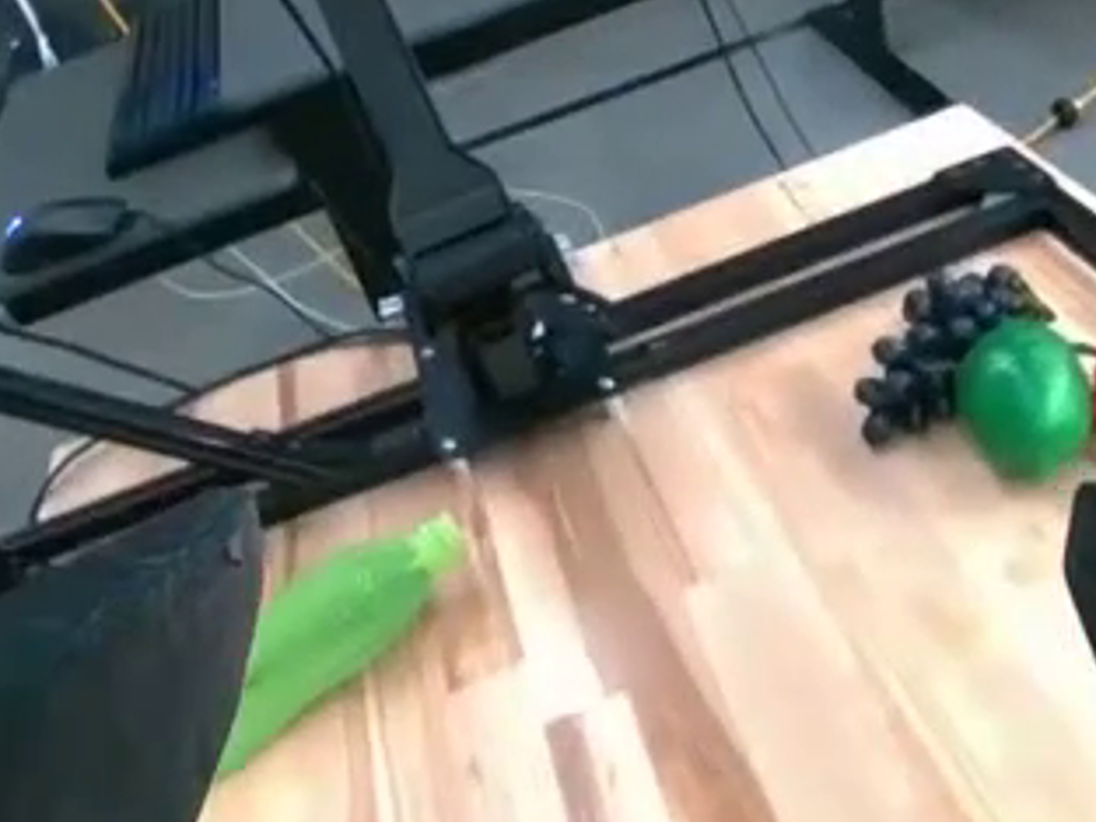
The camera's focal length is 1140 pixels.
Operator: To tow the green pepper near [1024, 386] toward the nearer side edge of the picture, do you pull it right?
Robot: yes
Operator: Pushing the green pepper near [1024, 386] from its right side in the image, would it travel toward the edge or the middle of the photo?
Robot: the middle
